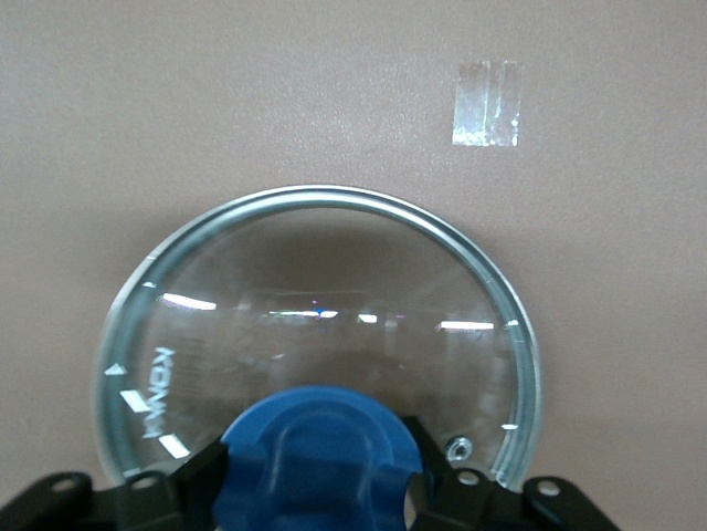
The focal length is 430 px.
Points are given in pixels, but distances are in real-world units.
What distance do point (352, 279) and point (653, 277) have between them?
0.388ft

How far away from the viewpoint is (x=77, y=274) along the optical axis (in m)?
0.17

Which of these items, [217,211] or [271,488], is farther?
[217,211]

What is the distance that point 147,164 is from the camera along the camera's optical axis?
0.524ft

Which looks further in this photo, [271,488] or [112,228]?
[112,228]

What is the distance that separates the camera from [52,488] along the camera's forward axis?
9.5 centimetres

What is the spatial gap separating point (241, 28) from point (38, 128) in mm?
85

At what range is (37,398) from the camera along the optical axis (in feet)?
0.58

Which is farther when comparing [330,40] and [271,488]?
[330,40]

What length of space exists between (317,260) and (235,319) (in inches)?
1.56

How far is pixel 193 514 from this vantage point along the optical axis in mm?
93

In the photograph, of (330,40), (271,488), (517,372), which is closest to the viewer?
(271,488)

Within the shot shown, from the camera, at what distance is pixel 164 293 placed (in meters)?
0.16

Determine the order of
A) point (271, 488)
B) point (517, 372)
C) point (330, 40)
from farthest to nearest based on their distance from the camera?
point (517, 372), point (330, 40), point (271, 488)

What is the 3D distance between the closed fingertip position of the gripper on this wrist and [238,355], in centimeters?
4.6

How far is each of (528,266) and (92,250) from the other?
17.0cm

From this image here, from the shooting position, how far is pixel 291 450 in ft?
0.42

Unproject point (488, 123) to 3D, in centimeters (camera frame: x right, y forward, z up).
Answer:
(4.8, 15.7, 5.4)

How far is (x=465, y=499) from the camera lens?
10.4 cm

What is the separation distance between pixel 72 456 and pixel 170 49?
17.1cm

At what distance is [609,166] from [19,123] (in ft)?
0.72

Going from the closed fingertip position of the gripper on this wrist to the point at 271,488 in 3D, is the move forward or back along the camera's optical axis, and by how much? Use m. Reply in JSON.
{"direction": "back", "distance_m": 0.041}

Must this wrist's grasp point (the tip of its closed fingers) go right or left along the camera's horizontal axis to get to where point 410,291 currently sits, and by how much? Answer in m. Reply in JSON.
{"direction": "right", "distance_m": 0.031}

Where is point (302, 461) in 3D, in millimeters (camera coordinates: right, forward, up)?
(-16, 126, -57)

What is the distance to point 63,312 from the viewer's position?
171mm

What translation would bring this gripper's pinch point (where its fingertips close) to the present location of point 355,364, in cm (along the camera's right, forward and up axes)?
(1.0, 0.8, 2.4)

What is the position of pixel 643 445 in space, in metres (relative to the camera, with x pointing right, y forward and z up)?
(0.122, 0.180, -0.074)
